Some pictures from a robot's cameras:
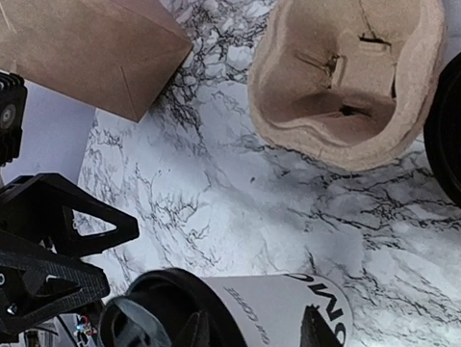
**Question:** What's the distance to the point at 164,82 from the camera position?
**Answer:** Relative to the camera, the point at 164,82 sits at a depth of 36.6 centimetres.

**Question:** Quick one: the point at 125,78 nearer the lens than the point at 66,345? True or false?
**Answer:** true

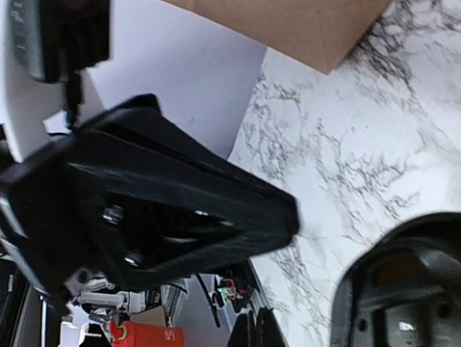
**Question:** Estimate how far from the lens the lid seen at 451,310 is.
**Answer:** Measured from the camera, the lid seen at 451,310 is 6.9 centimetres away.

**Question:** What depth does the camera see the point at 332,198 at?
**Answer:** The distance from the camera to the point at 332,198 comes out to 32.0 centimetres.

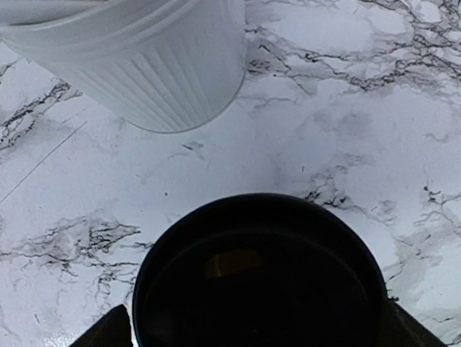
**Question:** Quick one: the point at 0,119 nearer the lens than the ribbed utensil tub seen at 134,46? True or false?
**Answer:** false

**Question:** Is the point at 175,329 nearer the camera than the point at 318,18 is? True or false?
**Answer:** true

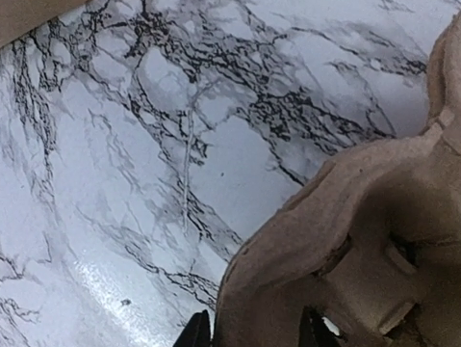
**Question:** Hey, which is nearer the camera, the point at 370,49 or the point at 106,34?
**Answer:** Comparing the point at 370,49 with the point at 106,34, the nearer to the camera is the point at 370,49.

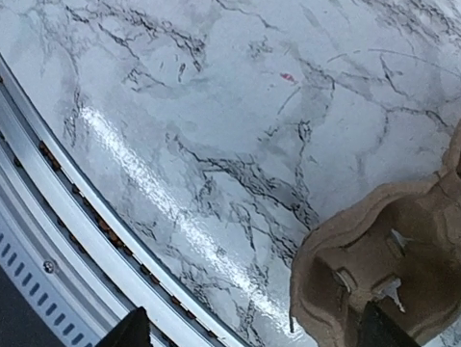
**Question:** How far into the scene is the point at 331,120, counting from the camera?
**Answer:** The point at 331,120 is at a depth of 20.2 centimetres.

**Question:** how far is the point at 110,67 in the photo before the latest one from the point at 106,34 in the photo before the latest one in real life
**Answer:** distance from the point at 106,34 in the photo before the latest one to the point at 110,67 in the photo before the latest one is roughly 2.4 centimetres

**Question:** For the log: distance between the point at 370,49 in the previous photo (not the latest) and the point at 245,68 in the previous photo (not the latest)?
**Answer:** distance from the point at 370,49 in the previous photo (not the latest) to the point at 245,68 in the previous photo (not the latest) is roughly 6.5 centimetres

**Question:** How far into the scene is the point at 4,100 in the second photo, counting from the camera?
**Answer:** The picture puts the point at 4,100 in the second photo at a depth of 10.9 centimetres.

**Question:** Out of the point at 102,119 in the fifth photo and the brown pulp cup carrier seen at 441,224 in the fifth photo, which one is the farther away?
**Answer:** Of the point at 102,119 in the fifth photo and the brown pulp cup carrier seen at 441,224 in the fifth photo, the more distant from the viewpoint is the point at 102,119 in the fifth photo.

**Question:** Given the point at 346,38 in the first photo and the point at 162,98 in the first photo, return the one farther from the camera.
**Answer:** Looking at the point at 346,38 in the first photo and the point at 162,98 in the first photo, the one further back is the point at 162,98 in the first photo.

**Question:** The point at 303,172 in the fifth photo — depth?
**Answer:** The depth of the point at 303,172 in the fifth photo is 20.5 centimetres.

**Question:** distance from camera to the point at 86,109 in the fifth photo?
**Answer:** The point at 86,109 in the fifth photo sits 22.1 centimetres from the camera.

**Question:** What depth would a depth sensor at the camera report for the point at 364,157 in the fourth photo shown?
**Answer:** The picture puts the point at 364,157 in the fourth photo shown at a depth of 9.4 centimetres.

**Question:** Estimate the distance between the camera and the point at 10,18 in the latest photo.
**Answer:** The range from the camera to the point at 10,18 in the latest photo is 23.0 centimetres.

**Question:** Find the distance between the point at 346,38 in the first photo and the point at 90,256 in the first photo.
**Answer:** The segment joining the point at 346,38 in the first photo and the point at 90,256 in the first photo has a length of 49.5 centimetres.

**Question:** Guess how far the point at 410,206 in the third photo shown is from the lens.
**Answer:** Measured from the camera, the point at 410,206 in the third photo shown is 21.0 centimetres away.

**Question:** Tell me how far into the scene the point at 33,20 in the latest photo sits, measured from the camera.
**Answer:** The range from the camera to the point at 33,20 in the latest photo is 22.6 centimetres.

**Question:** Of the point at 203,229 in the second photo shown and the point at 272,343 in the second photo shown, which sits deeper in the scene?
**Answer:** Between the point at 203,229 in the second photo shown and the point at 272,343 in the second photo shown, the object deeper in the scene is the point at 203,229 in the second photo shown.

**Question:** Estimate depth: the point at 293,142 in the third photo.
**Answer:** Along the camera's viewing axis, the point at 293,142 in the third photo is 21.7 centimetres out.

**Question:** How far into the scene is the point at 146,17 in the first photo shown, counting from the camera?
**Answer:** The camera sees the point at 146,17 in the first photo shown at a depth of 30.6 centimetres.

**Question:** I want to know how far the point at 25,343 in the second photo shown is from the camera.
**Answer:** The point at 25,343 in the second photo shown sits 373.6 centimetres from the camera.

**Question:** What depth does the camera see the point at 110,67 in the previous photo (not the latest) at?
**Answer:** The point at 110,67 in the previous photo (not the latest) is at a depth of 17.0 centimetres.

